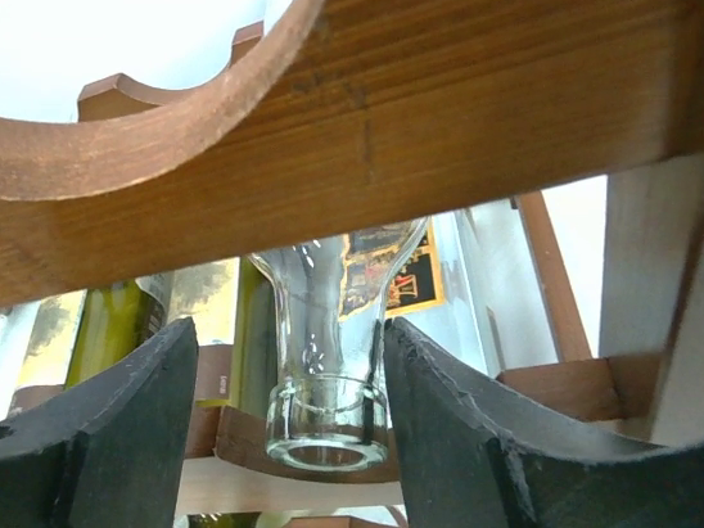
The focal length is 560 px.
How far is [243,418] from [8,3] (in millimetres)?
481

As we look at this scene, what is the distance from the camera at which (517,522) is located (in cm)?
6.3

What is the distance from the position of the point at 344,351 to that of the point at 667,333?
66mm

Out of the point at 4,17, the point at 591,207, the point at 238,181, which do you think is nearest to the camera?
the point at 238,181

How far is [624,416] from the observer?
113 millimetres

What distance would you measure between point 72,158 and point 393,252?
7.4 cm

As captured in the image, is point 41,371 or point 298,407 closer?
point 298,407

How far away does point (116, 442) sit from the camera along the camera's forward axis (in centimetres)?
7.7

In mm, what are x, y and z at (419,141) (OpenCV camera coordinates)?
(7, -12, 56)

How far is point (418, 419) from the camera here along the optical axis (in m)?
0.110

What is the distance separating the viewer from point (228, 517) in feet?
0.770

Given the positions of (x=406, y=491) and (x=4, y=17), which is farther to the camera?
(x=4, y=17)

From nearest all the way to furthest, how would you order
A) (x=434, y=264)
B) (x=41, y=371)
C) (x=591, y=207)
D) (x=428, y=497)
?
(x=428, y=497) → (x=434, y=264) → (x=41, y=371) → (x=591, y=207)

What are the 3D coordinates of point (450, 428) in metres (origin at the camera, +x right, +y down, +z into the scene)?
(0.015, 0.025, 0.088)

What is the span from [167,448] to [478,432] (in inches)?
2.56

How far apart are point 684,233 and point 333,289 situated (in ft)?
0.234

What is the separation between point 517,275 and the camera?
0.322 metres

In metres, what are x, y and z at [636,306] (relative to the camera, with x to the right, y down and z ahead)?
(0.043, 0.006, 0.089)

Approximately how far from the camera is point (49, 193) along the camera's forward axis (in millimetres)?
62

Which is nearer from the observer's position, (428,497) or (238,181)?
(238,181)

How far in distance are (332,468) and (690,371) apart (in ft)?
0.255

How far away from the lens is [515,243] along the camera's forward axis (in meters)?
0.336

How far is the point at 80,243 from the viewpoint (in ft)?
0.219
